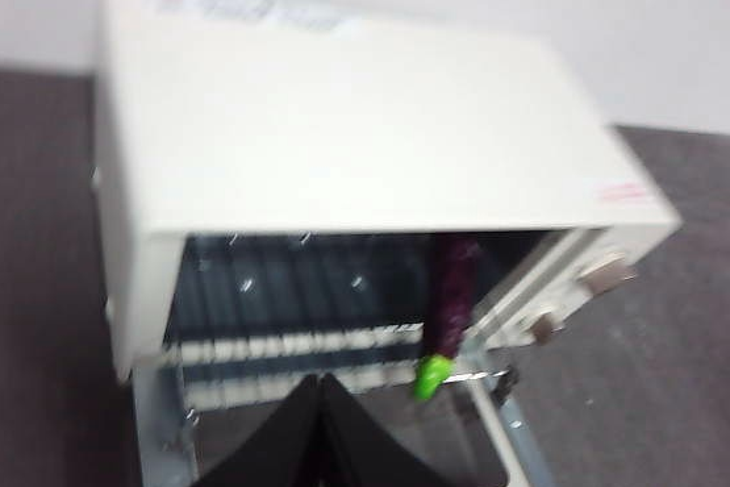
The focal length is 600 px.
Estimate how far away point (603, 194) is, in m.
0.39
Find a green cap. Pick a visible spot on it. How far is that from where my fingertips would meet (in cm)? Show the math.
Where the fingertips would meet: pixel (319, 393), depth ≈ 13.3 cm
Green cap: pixel (433, 367), depth ≈ 39.6 cm
Forward = object depth − fingertip depth = 39.6 − 13.3 = 26.3 cm
Right of the fingertips ≈ 7.6 cm
Down from the fingertips ≈ 3.6 cm
Distance = √(forward² + right² + down²) = √(26.3² + 7.6² + 3.6²) = 27.6 cm
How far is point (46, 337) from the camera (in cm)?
43.7
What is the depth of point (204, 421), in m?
0.43
